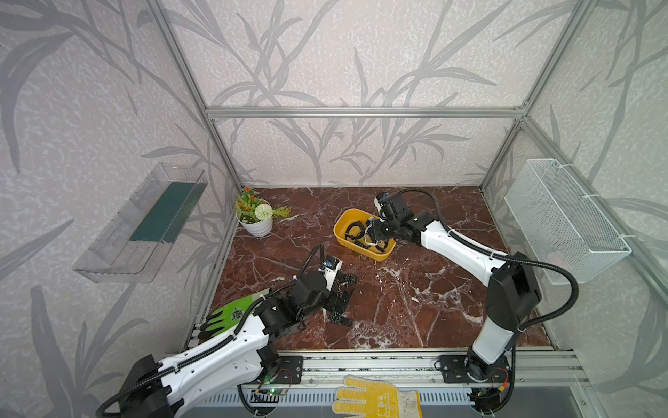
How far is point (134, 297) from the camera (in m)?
0.675
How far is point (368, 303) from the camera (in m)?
0.882
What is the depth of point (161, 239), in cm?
60.2
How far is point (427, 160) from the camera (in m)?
1.170
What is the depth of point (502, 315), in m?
0.486
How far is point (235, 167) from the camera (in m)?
1.169
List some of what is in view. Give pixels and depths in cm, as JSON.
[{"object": "potted artificial plant", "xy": [255, 215], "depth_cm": 94.0}, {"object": "aluminium front rail", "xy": [276, 369], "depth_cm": 66.6}]
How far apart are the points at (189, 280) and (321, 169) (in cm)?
68.4
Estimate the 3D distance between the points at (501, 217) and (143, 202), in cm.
132.9
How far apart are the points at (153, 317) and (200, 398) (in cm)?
36.2
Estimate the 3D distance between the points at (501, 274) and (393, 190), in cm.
79.7
